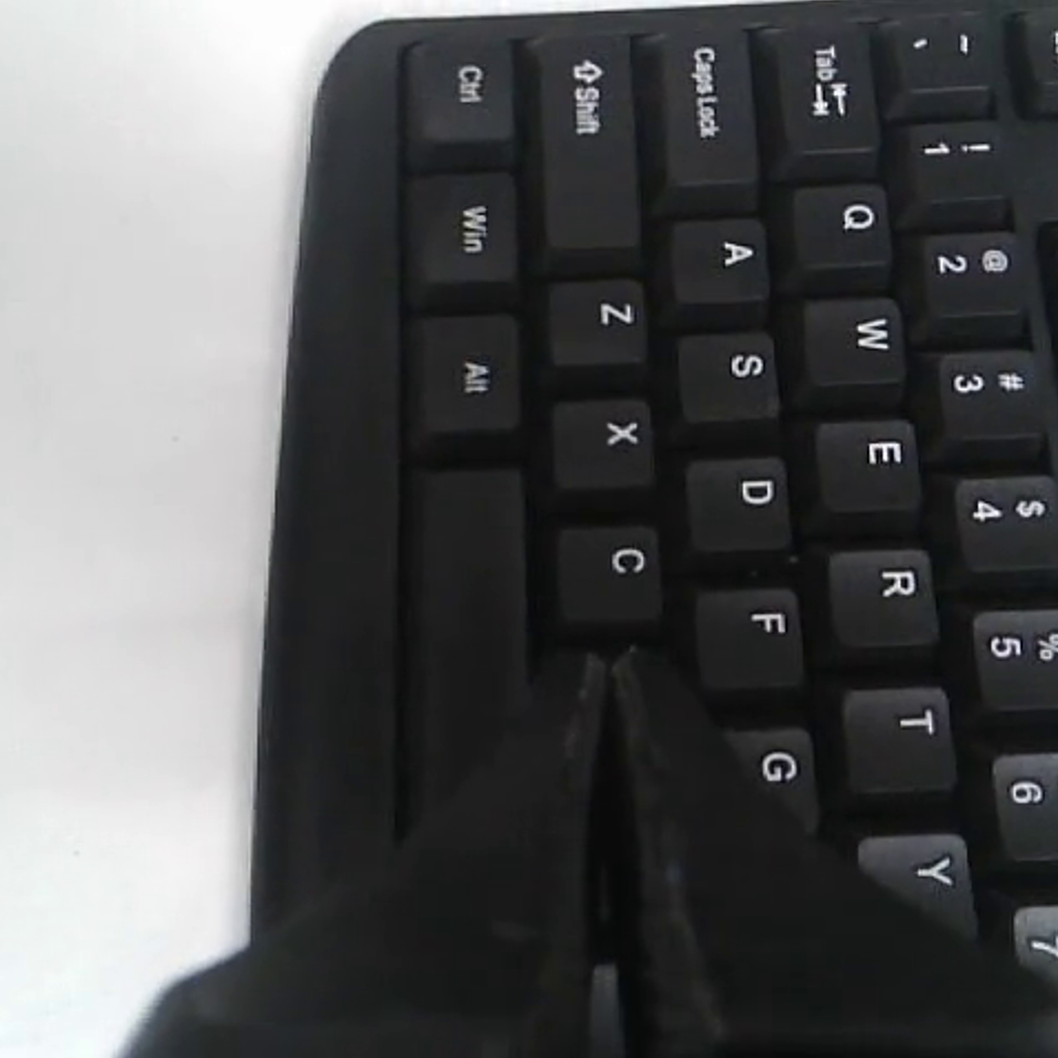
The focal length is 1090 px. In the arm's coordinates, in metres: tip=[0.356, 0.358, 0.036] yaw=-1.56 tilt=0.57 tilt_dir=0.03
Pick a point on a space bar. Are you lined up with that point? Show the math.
Space bar: at (466, 637)
Where the gripper would land: (600, 774)
Error right in the image ≈ -0.019 m
Error up in the image ≈ 0.018 m
Image right, in the arm's axes = (cos(yaw), sin(yaw)) = (cos(-1.56), sin(-1.56)) = (0.011, -1.000)
Image up, in the arm's axes = (-sin(yaw), cos(yaw)) = (1.000, 0.011)
Move = error right × image right + error up × image up = -0.019 × (0.011, -1.000) + 0.018 × (1.000, 0.011) = (0.018, 0.019) m
Goal = tip + move = (0.356, 0.358) + (0.018, 0.019) = (0.374, 0.377) m
Length of the move = √(0.018² + 0.019²) = 0.026 m
Lined up (within 0.02 m)? 0.026 ≥ 0.02, so no
